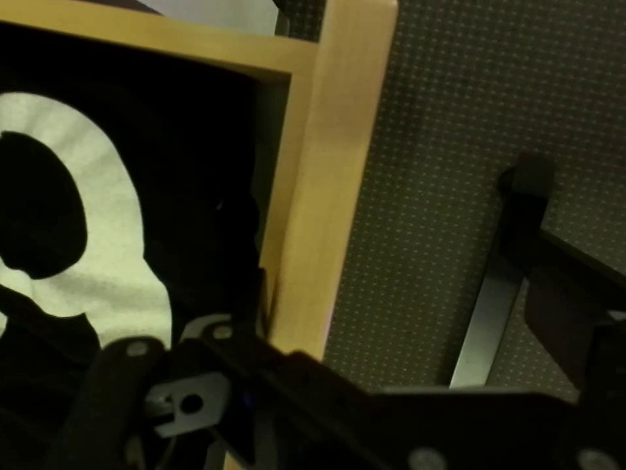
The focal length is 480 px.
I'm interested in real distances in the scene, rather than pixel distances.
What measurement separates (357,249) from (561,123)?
0.536m

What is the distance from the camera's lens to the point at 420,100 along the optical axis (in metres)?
1.085

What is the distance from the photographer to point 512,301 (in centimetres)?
110.3

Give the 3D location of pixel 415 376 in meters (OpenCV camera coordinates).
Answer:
(0.265, 0.369, 1.244)

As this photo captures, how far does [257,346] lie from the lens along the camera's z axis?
108 millimetres

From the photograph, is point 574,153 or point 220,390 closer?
point 220,390

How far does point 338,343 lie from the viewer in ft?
4.073

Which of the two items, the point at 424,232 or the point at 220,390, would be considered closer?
the point at 220,390

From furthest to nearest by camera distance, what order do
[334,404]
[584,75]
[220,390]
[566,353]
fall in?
[584,75], [566,353], [220,390], [334,404]

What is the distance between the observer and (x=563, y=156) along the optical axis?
1.077m

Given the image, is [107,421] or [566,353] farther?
[566,353]

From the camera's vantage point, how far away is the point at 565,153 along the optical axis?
3.528 ft

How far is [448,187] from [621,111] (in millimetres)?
391

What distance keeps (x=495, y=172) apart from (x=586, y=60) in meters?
0.291

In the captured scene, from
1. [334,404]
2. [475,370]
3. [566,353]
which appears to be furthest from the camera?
[475,370]

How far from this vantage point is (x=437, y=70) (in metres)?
1.066

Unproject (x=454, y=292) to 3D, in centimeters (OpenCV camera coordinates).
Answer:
(35.0, 14.3, 118.1)

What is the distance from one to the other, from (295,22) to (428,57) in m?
0.304

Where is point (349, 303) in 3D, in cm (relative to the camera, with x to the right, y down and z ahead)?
(9.2, 17.5, 121.5)

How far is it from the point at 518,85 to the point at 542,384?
709 millimetres

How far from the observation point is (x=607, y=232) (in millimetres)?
1104

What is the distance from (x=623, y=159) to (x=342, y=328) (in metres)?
0.753

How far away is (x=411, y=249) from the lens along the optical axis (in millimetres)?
1167
